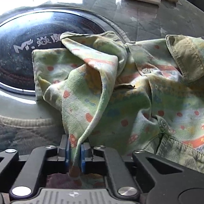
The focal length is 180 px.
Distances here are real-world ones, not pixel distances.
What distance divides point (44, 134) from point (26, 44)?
17.2 cm

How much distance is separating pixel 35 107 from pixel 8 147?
0.196 ft

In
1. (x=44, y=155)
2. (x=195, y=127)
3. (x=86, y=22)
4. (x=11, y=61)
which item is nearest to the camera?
(x=44, y=155)

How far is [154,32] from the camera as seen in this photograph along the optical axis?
13.96 inches

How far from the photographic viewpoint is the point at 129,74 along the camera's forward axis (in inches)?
8.47

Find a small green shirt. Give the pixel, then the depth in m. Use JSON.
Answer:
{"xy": [159, 92], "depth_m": 0.210}

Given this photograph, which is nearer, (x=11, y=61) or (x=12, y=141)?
(x=12, y=141)

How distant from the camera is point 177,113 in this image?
21.4 cm

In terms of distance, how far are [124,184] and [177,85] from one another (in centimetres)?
18.7

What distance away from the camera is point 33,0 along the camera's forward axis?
374mm

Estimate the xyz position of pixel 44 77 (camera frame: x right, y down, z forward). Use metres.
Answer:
(-0.068, -0.029, 0.207)

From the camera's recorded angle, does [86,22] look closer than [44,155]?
No

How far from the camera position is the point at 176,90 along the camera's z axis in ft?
0.729

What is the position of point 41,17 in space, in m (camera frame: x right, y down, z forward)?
(-0.121, -0.176, 0.331)

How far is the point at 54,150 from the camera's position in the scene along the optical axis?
0.332ft

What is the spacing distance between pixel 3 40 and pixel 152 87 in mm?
254

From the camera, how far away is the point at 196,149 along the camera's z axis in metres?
0.189

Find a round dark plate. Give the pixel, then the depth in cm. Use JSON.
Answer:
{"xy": [10, 60], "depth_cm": 24.8}

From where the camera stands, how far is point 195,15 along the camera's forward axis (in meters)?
0.499
